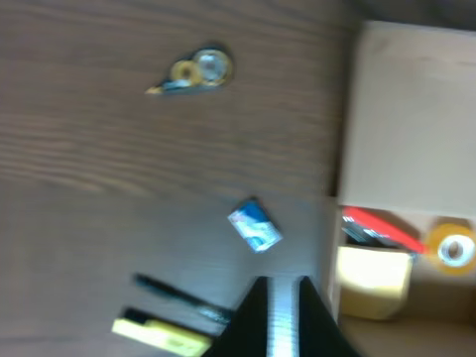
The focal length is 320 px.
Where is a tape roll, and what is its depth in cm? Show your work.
Pixel: (453, 244)
Opposite edges: (454, 224), (454, 274)
Apparent span = 274 - 224 = 50 px
True span ≈ 5.5 cm
Depth = focal length * true span / apparent span = 320 * 5.5 / 50 = 35.2 cm
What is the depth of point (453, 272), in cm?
35.7
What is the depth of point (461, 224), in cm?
36.5
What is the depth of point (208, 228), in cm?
37.5
